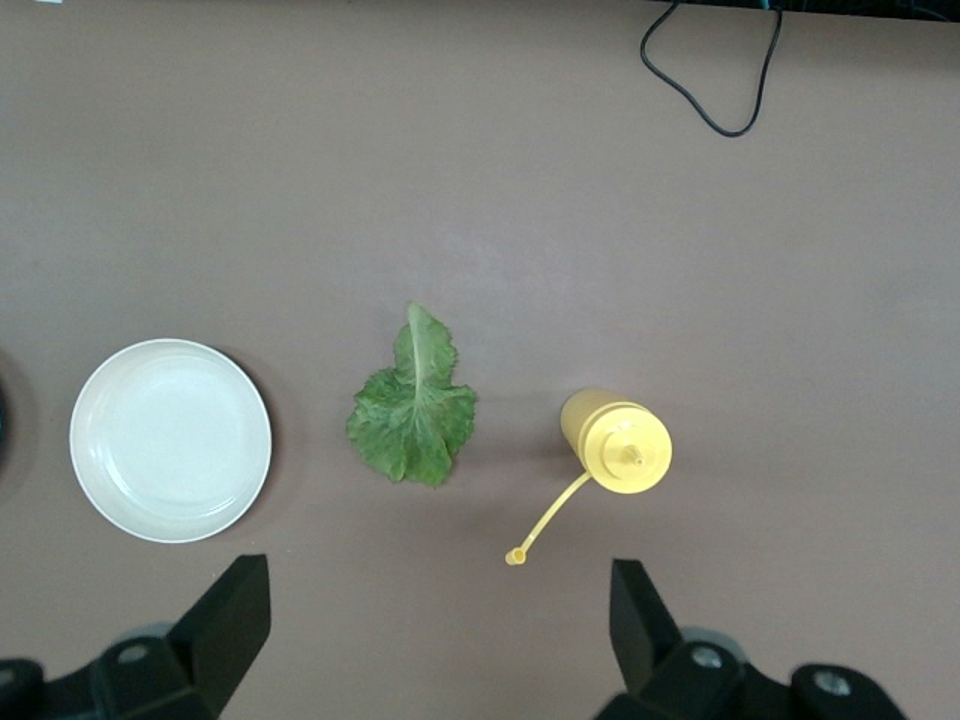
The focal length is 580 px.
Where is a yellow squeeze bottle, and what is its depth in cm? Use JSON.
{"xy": [621, 443], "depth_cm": 39.6}
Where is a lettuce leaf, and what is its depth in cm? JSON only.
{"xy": [411, 420], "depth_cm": 55.5}
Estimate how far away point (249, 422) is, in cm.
56.9
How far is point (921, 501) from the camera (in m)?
0.560
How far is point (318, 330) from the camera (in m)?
0.573
